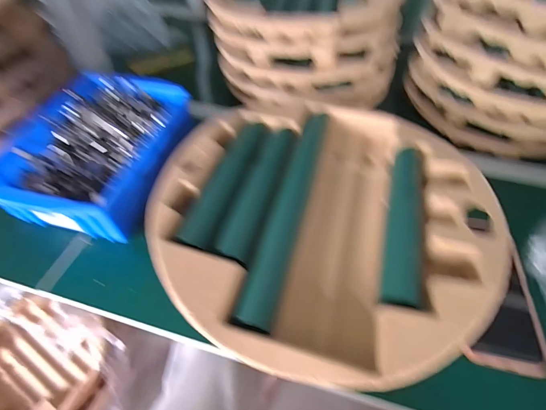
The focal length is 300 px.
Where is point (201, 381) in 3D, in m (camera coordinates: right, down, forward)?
(-0.089, 0.220, 0.370)

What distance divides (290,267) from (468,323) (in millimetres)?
136

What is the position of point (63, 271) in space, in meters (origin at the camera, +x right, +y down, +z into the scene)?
(-0.251, 0.080, 0.356)

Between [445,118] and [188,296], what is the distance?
492 mm

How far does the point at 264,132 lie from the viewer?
35.8 cm

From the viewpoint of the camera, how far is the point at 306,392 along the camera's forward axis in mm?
880

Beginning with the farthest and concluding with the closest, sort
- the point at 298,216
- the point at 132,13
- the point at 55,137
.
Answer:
the point at 132,13 → the point at 55,137 → the point at 298,216

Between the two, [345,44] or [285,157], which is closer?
[285,157]

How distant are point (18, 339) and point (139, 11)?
34.88 inches

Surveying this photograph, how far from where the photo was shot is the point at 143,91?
0.459 m

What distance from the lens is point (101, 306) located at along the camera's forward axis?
390 millimetres

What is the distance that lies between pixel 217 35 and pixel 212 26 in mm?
14

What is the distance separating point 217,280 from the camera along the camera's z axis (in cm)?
22.9

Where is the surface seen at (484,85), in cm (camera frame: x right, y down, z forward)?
(30.8, -17.3, 43.1)

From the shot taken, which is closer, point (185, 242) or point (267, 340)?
point (267, 340)

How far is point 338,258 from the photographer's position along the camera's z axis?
10.79 inches

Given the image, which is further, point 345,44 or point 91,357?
point 91,357

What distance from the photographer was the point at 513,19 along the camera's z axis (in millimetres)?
375

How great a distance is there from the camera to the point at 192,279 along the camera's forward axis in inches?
9.12

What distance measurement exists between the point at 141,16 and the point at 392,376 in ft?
2.844

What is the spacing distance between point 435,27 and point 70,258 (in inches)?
24.55

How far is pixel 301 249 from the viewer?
27.2 cm

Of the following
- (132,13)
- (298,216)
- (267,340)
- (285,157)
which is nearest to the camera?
(267,340)
